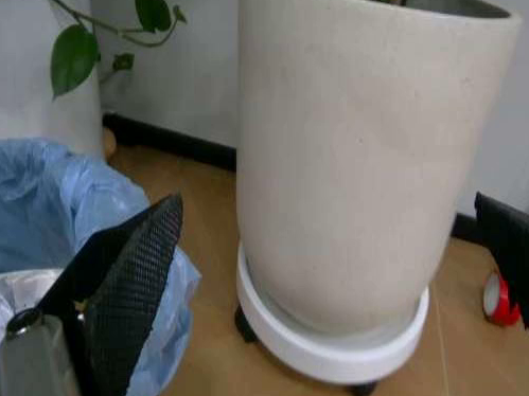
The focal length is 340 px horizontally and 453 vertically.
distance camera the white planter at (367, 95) roughly 0.386 m
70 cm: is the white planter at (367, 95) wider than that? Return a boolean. false
